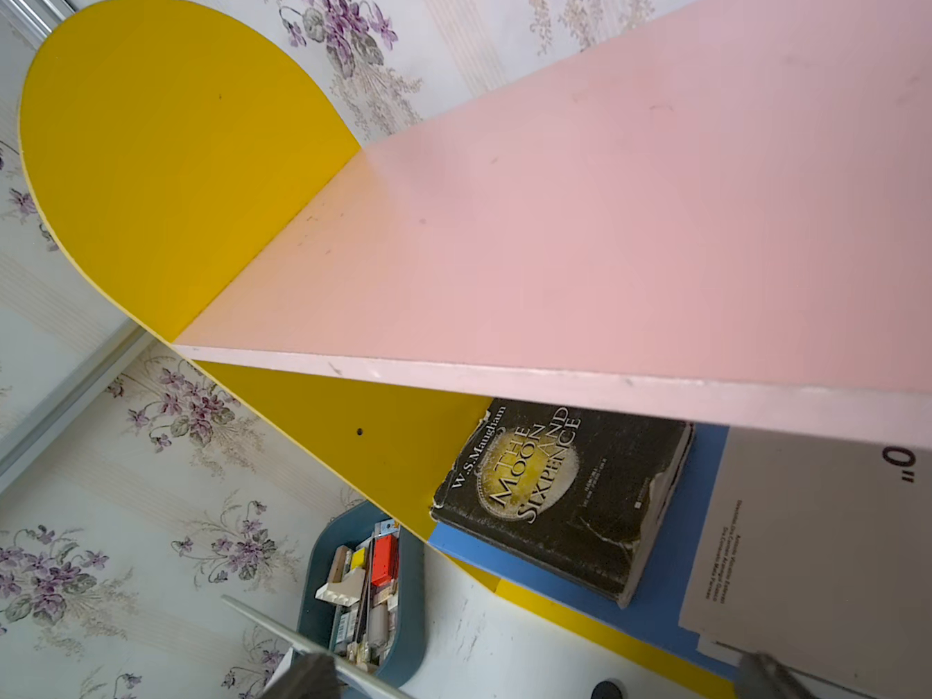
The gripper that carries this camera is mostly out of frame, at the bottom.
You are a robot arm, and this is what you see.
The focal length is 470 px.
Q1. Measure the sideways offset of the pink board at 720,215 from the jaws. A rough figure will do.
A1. right 46 mm

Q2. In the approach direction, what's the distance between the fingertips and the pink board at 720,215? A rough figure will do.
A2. approximately 59 mm

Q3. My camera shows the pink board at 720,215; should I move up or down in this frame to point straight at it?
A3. up

